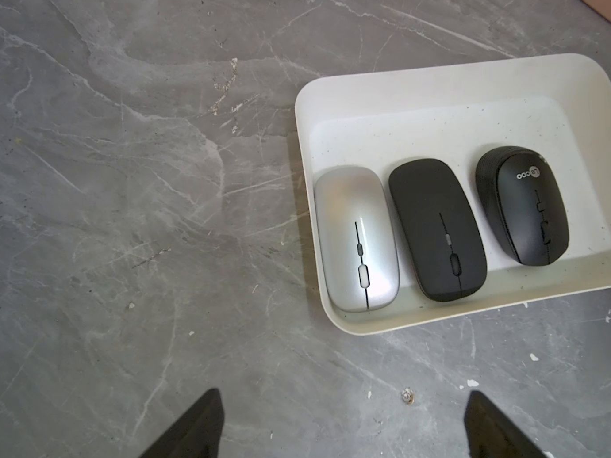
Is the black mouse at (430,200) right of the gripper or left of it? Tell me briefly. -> Should be right.
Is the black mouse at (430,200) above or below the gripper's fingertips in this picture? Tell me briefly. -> In the picture, the black mouse at (430,200) is above the gripper's fingertips.
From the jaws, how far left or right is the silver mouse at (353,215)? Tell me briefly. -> 1 centimetre right, roughly.
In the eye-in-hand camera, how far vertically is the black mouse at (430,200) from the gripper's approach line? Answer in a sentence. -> Offset is 1 centimetre up.
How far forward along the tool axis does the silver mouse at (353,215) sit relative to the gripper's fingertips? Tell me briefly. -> 15 centimetres from the fingertips.
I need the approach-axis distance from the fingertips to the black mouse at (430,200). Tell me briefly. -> About 16 centimetres.
